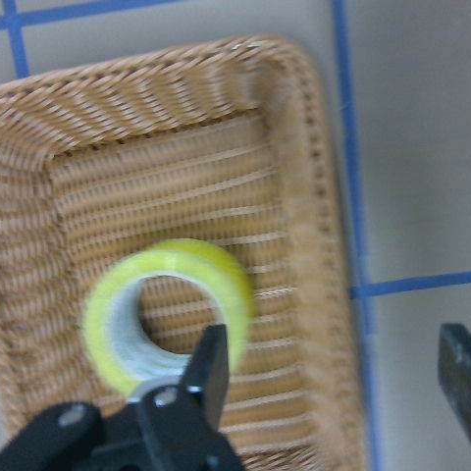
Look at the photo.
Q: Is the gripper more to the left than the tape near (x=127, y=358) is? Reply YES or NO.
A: NO
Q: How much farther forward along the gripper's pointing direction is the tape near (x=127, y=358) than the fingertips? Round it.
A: Roughly 15 centimeters
